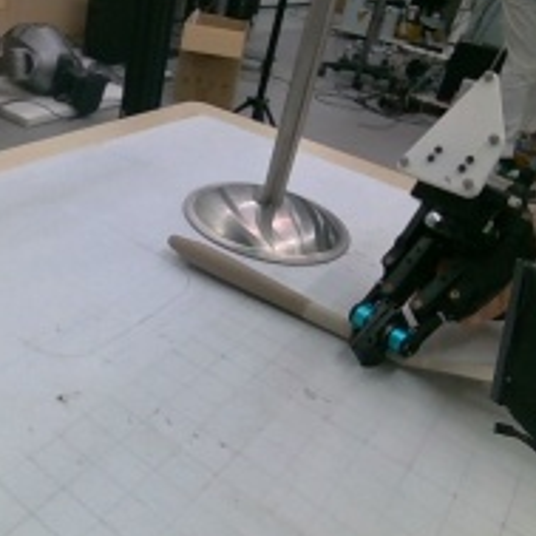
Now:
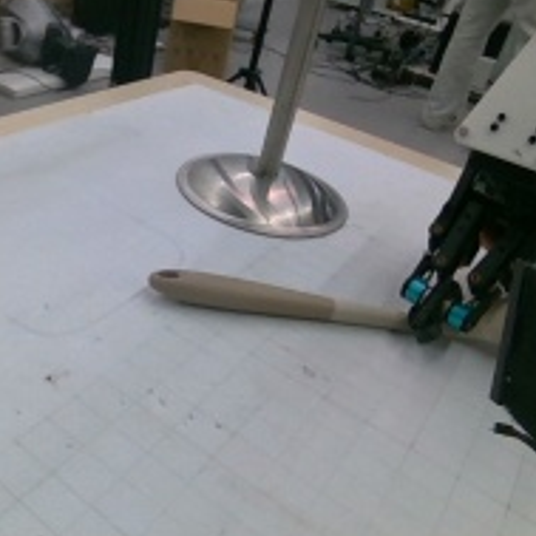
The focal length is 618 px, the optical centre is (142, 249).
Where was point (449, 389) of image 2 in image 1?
[446, 412]
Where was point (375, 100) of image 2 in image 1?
[383, 128]
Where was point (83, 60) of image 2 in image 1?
[94, 89]
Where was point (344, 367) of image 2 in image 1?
[345, 389]
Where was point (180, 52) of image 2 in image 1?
[188, 81]
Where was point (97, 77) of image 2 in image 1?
[108, 106]
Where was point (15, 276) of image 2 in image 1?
[28, 301]
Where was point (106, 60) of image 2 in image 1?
[116, 90]
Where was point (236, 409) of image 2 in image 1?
[240, 429]
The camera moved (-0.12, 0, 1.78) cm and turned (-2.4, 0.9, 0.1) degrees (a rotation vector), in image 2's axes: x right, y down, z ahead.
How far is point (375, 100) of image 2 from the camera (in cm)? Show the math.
Same point in image 1: (383, 128)
Lens distortion: small
Without the rotation = (383, 128) rotated by (2.4, -0.9, -0.1) degrees = (374, 101)
Parallax in x = 374 - 375 = -1 px, too small to triangulate
Depth by eye ≈ 306.9 cm
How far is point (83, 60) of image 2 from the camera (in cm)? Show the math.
Same point in image 1: (94, 89)
Lens distortion: small
Without the rotation = (94, 89) rotated by (2.4, -0.9, -0.1) degrees = (83, 61)
Parallax in y = 61 - 60 = 1 px, too small to triangulate
Depth by eye ≈ 243.5 cm
